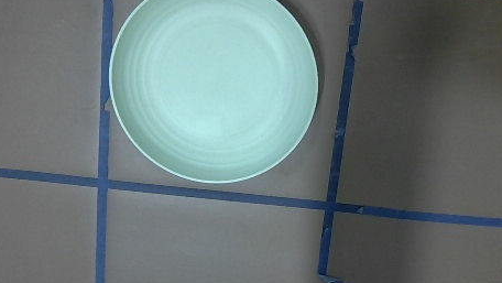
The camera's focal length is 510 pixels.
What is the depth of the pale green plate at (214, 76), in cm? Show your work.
Physical size ≈ 19.9 cm
Edge pixels: (110, 79), (317, 79)
Size in pixels = 317 - 110 = 207 px
Distance = focal length × physical size / size in pixels = 510 × 19.9 / 207 = 49.0 cm
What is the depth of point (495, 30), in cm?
50.5
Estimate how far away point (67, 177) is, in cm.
54.0
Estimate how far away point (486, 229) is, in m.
0.553
